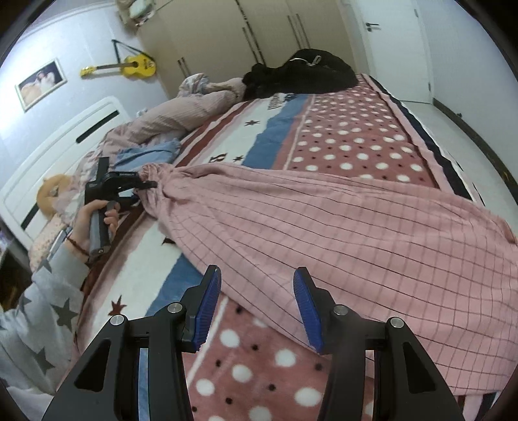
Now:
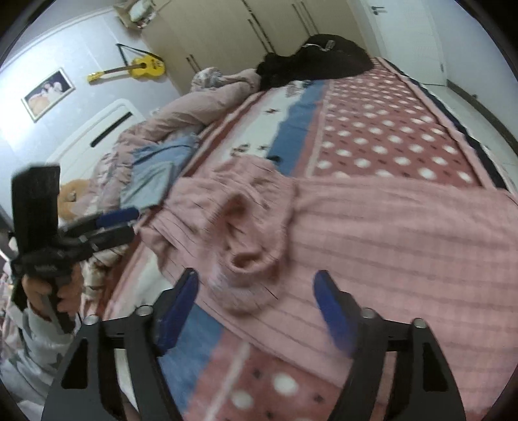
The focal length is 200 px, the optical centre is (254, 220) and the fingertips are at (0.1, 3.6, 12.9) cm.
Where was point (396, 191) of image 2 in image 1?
[349, 205]
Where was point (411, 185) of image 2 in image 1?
[368, 200]
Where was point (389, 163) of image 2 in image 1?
[353, 179]
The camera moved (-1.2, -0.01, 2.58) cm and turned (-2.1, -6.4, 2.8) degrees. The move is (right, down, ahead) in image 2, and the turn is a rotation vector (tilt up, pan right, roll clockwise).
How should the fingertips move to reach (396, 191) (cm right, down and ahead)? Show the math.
In image 1: (349, 205)
Lens distortion: too large to triangulate
Estimated depth ≈ 15.8 cm
Right of the camera ≈ 13.9 cm
Down from the camera ≈ -2.8 cm
From the fingertips = (right, down, depth) - fingertips = (13.9, -2.8, 15.8) - (0.1, 3.6, 12.9) = (13.8, -6.4, 2.9) cm
Between the fingers? no
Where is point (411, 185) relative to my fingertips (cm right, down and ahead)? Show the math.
In image 1: (368, 200)
Lens distortion: too large to triangulate
Estimated depth ≈ 15.3 cm
Right of the camera ≈ 15.9 cm
Down from the camera ≈ -3.6 cm
From the fingertips = (right, down, depth) - fingertips = (15.9, -3.6, 15.3) - (0.1, 3.6, 12.9) = (15.8, -7.2, 2.4) cm
Between the fingers? no
